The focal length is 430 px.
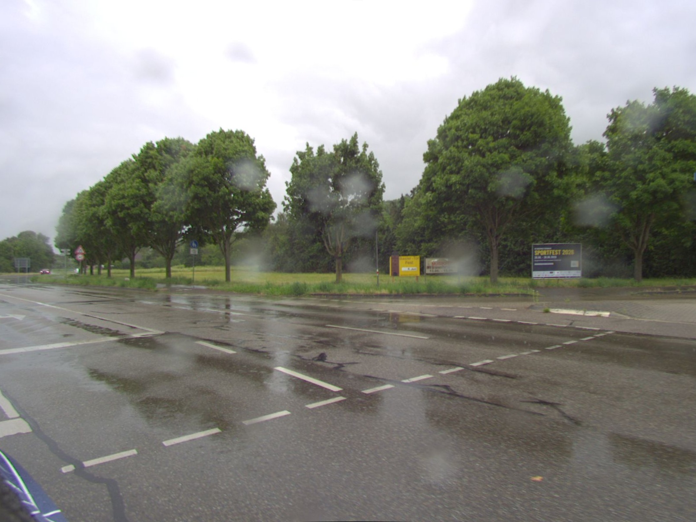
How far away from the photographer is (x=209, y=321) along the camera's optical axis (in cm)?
1178

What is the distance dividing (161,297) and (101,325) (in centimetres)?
1164

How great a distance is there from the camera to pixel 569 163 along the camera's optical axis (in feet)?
74.8

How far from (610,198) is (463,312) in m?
17.0

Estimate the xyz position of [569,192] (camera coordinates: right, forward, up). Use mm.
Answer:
(11489, 22225, 3437)

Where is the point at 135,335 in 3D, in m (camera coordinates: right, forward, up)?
(-4.57, 9.47, -1.55)

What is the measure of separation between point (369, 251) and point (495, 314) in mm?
49910

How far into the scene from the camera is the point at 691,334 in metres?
8.84

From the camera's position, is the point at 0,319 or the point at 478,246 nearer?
the point at 0,319

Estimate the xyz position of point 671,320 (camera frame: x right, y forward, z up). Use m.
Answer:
(8.08, 10.60, -1.46)

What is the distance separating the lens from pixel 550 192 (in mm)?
23180

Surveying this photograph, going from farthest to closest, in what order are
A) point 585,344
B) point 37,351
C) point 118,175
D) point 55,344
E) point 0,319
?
point 118,175 > point 585,344 > point 0,319 > point 55,344 > point 37,351

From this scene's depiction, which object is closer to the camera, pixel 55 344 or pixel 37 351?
pixel 37 351

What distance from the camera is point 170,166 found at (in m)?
36.5

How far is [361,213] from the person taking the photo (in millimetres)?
26114

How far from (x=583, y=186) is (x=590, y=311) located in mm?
17419

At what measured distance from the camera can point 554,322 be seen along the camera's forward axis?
10897mm

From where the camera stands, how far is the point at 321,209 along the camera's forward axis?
1035 inches

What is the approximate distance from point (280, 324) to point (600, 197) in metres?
22.3

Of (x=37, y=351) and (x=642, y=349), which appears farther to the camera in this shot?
(x=642, y=349)

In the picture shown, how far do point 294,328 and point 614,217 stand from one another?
871 inches

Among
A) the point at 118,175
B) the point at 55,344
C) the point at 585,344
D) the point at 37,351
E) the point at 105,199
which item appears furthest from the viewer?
the point at 118,175

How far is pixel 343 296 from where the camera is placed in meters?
21.2
